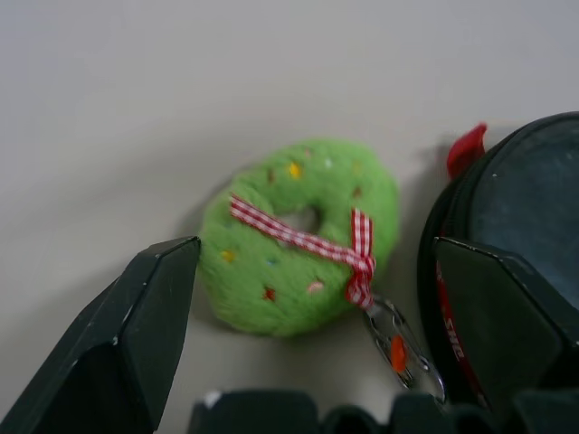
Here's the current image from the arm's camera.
**Camera-to-point column 189, row 248 range? In m, please. Tell me briefly.**
0.094m, roughly.

**Point column 189, row 248 to point column 308, row 344, how far? In m, please. Tell me briefly.**
My estimate is 0.052m.

**Point column 549, row 179: less than 0.27m from camera? Reply YES or NO.**
YES.

**distance camera point column 207, row 191
In m, please. Tell me briefly.**
Its depth is about 0.134m.

**Is point column 539, row 166 at less than 0.054m from the camera? Reply YES or NO.**
NO.

**Estimate the camera's range to point column 270, row 193. In m, please. Tell me briefly.**
Somewhere near 0.120m.

**How far is point column 308, row 344 from me, looking through this camera? In m, please. Tell me briefly.**
I'd say 0.118m.

**What's the depth to point column 329, row 159? In m, please. Tell me briefly.**
I'd estimate 0.122m.

